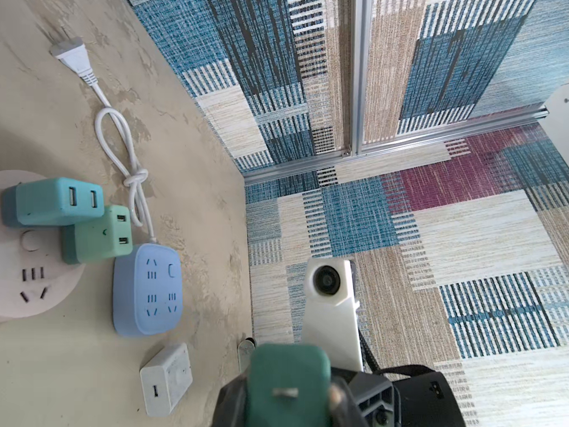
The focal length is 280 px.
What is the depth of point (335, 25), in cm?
56.2
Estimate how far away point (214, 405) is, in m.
0.489
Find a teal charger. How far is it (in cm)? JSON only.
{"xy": [51, 202], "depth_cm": 19.0}
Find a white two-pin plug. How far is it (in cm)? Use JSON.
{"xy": [74, 56], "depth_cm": 29.6}
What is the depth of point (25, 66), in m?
0.261
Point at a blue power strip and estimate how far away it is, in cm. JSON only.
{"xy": [147, 290], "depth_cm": 32.6}
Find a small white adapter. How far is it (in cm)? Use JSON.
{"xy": [165, 378], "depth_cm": 32.9}
